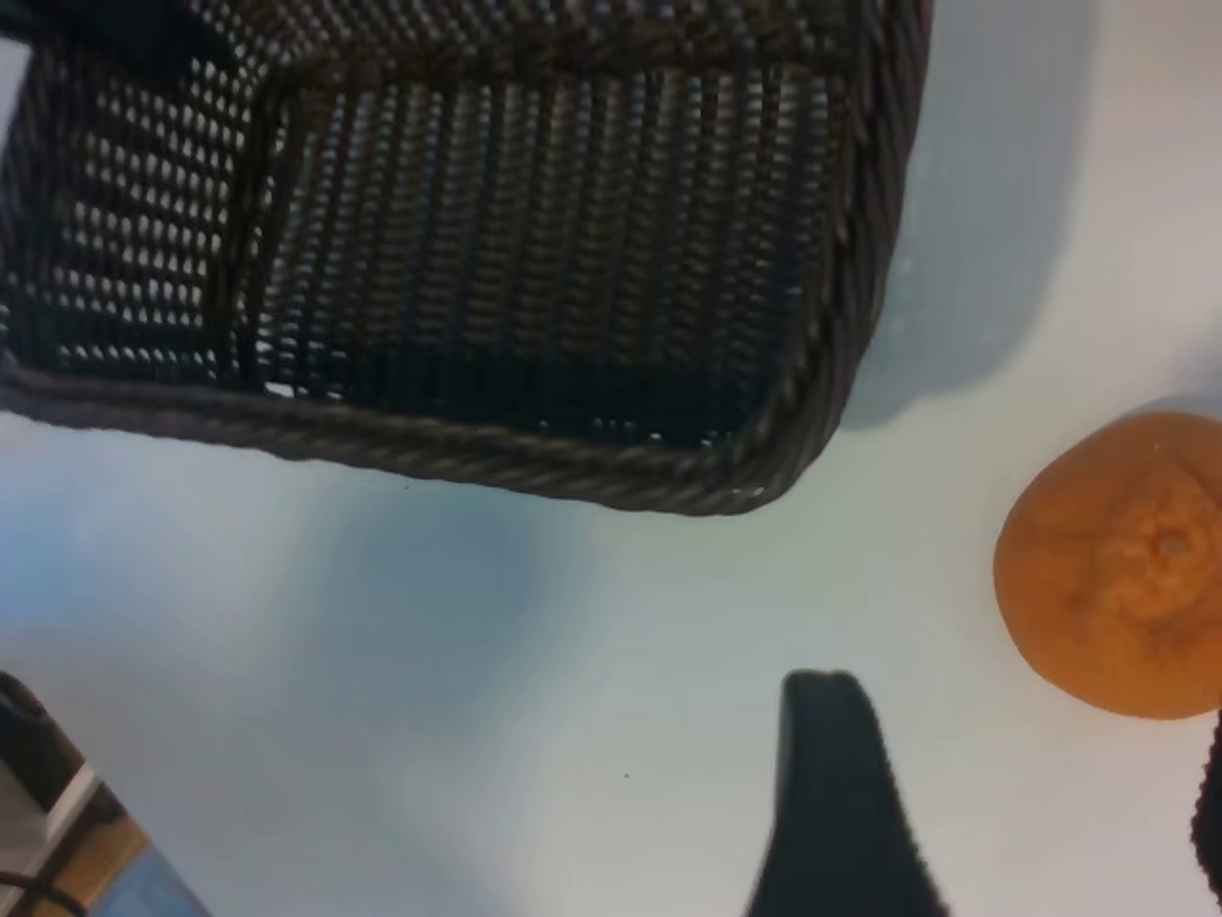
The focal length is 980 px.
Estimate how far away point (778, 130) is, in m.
0.359
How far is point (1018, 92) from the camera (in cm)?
36.1
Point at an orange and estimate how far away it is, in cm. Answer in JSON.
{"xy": [1127, 575], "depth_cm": 26.6}
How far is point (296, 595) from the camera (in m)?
0.435
